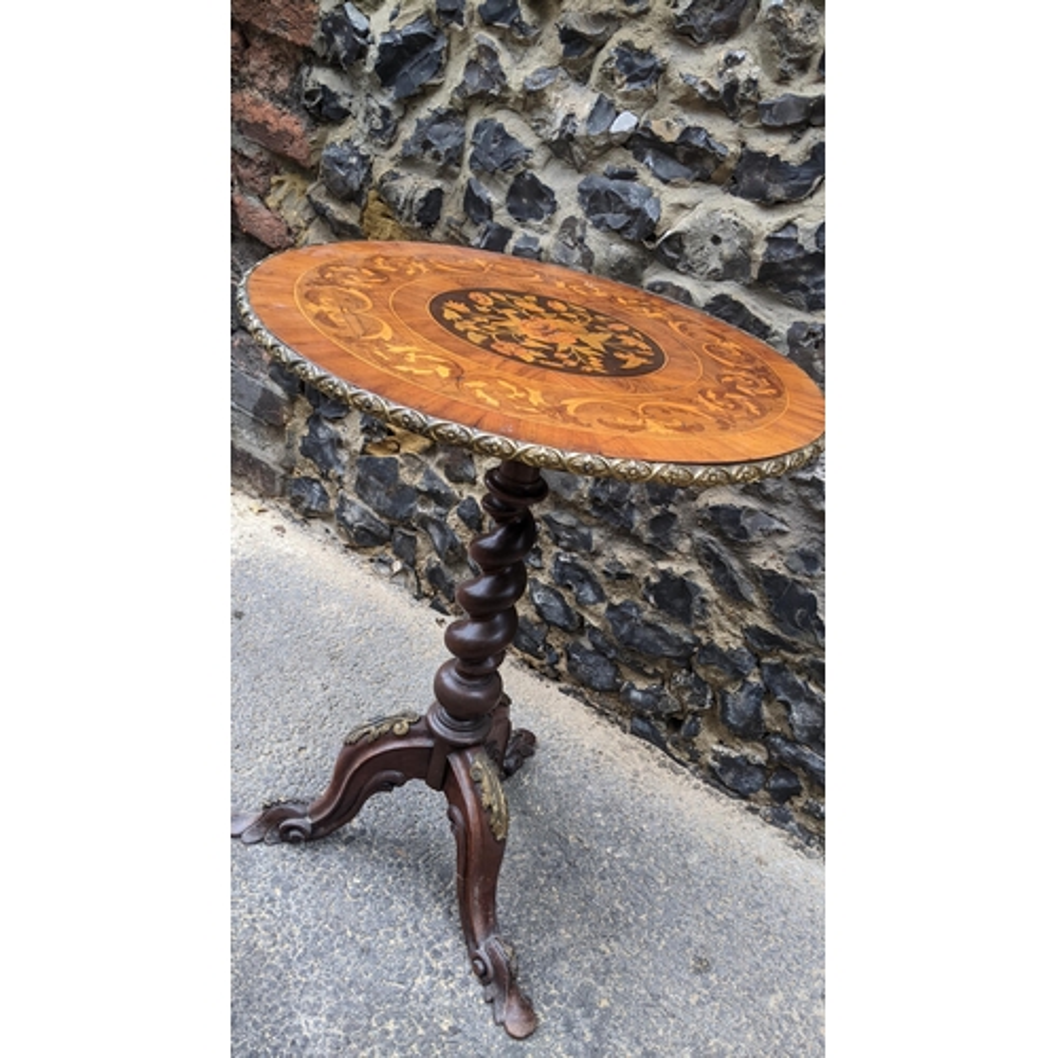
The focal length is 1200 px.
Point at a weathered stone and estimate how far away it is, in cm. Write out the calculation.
Pixel: (678, 153)
Edges: (627, 142), (726, 159)
Size in the image = sqrt((726 - 627)**2 + (159 - 142)**2) = 100 px
True size ~ 12.1 cm
Distance = focal length * true size / size in the image = 1200 * 12.1 / 100 = 145.2 cm
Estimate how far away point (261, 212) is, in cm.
190.7
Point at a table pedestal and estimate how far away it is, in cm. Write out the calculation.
Pixel: (451, 745)
Edges: (498, 466), (498, 1020)
Size in the image = 1020 - 466 = 554 px
True size ~ 60.7 cm
Distance = focal length * true size / size in the image = 1200 * 60.7 / 554 = 131.5 cm
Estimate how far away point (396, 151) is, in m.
1.735
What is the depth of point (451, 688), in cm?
131.9
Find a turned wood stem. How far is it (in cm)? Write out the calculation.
Pixel: (485, 610)
Edges: (439, 783), (523, 466)
Size in the image = sqrt((523 - 439)**2 + (783 - 466)**2) = 328 px
True size ~ 35.4 cm
Distance = focal length * true size / size in the image = 1200 * 35.4 / 328 = 129.5 cm
